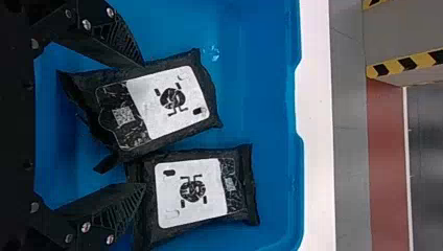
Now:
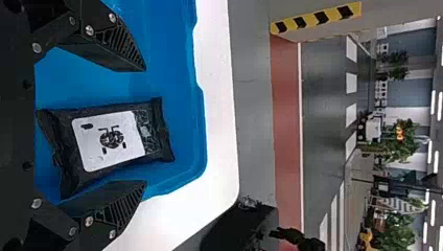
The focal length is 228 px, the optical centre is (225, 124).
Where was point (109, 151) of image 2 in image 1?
[187, 204]
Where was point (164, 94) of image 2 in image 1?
[255, 141]
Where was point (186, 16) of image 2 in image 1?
[289, 54]
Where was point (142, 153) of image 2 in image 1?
[224, 211]
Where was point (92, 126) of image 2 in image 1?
[174, 172]
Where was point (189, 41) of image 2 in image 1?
[290, 82]
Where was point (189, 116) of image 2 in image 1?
[284, 173]
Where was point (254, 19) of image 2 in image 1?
[348, 63]
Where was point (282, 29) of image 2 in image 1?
[382, 72]
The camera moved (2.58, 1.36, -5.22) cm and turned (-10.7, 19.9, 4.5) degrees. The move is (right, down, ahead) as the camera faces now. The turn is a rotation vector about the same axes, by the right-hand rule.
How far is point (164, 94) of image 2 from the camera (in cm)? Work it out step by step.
Match in image 1: (255, 141)
Lens distortion: small
Without the rotation = (255, 141) rotated by (10.7, -19.9, -4.5) degrees = (174, 99)
Parallax in x = 174 - 164 = 10 px
Pixels from centre = 174 - 225 = -51 px
Depth = (focal length × move right - pixels from centre × move ahead) / parallax = (228 × 2.58 - (-51) × (-5.22)) / 10 = (588.24 - 266.22) / 10 = 322.02 / 10 = 32.2 cm
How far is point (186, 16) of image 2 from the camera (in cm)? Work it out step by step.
Match in image 1: (289, 54)
Lens distortion: small
Without the rotation = (289, 54) rotated by (10.7, -19.9, -4.5) degrees = (202, 5)
Parallax in x = 202 - 186 = 16 px
Pixels from centre = 202 - 225 = -23 px
Depth = (focal length × move right - pixels from centre × move ahead) / parallax = (228 × 2.58 - (-23) × (-5.22)) / 16 = (588.24 - 120.06) / 16 = 468.18 / 16 = 29.3 cm
